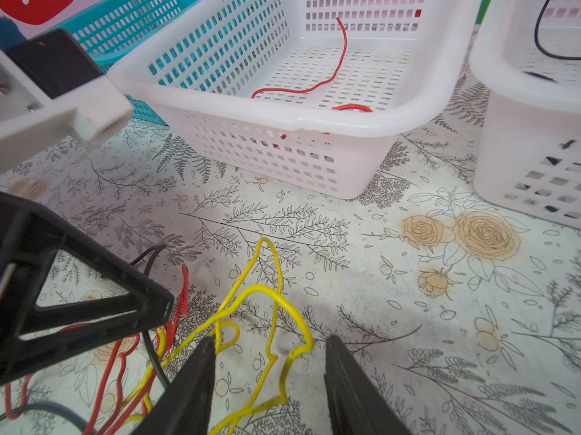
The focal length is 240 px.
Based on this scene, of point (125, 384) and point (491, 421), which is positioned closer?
point (491, 421)

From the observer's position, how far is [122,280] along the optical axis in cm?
11.8

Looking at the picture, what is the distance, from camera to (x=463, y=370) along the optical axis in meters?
0.149

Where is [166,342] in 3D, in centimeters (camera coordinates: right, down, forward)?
(-9.2, 8.5, 17.3)

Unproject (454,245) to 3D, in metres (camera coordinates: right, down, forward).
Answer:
(0.118, 0.019, 0.189)

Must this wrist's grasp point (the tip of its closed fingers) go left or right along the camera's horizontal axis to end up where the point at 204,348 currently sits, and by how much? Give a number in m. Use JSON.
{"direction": "left", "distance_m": 0.021}

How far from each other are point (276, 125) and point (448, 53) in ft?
0.314

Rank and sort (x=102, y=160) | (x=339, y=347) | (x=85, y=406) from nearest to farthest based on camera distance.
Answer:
(x=339, y=347)
(x=85, y=406)
(x=102, y=160)

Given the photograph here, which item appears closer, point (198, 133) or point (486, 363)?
point (486, 363)

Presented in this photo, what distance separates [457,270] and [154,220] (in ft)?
0.863

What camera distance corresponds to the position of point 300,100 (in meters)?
0.308

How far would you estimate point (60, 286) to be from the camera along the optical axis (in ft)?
0.695

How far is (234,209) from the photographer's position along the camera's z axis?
0.770 ft

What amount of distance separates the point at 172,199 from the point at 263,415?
0.660 feet

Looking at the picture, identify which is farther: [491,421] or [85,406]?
[85,406]

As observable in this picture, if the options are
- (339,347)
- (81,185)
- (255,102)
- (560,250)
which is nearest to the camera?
(339,347)

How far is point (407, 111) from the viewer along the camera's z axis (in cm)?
11.2

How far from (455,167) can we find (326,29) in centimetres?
29.3

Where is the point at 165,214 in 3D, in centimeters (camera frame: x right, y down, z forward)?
(-13.0, -0.3, 24.3)

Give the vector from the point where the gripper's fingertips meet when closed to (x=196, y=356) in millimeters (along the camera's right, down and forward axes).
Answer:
(-22, -5, -16)

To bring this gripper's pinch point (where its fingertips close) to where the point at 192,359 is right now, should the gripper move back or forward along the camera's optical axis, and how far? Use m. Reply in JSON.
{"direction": "back", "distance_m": 0.017}

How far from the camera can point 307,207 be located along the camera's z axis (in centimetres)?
22.5

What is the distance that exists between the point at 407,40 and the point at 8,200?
42.8 cm

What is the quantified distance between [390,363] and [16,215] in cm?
19.7

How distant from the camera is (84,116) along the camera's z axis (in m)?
0.108

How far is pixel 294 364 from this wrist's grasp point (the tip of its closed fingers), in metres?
0.076

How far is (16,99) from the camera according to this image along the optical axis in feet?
0.327
